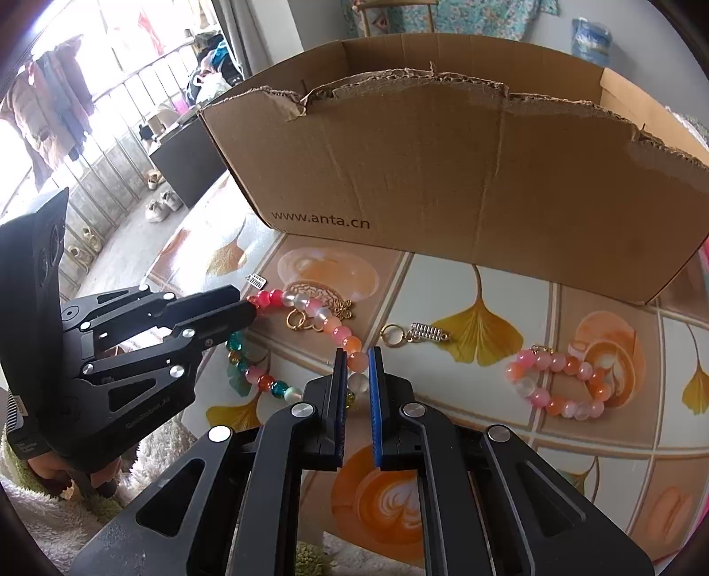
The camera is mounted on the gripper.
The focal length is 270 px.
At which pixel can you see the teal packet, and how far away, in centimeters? Not found.
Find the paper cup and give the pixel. Not in the image.
